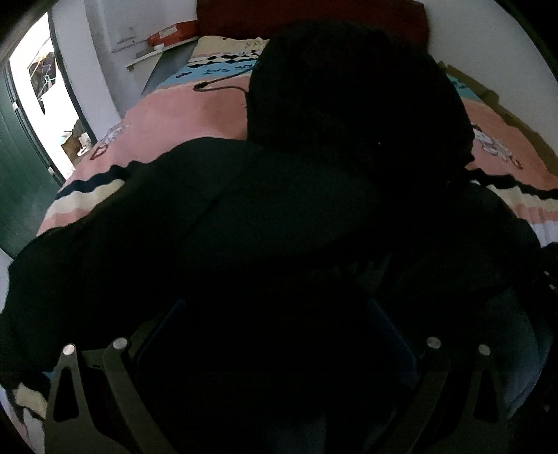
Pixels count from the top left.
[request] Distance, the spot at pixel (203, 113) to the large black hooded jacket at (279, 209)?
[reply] 12.7 in.
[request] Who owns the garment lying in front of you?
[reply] I can't tell from the photo who owns it.
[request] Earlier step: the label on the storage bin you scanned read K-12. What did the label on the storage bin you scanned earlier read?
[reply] The storage bin's label read K-12.
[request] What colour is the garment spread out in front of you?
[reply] Black
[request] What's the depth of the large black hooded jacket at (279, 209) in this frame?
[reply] 5.6 in.
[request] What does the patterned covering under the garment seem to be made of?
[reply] It seems to be made of fabric.
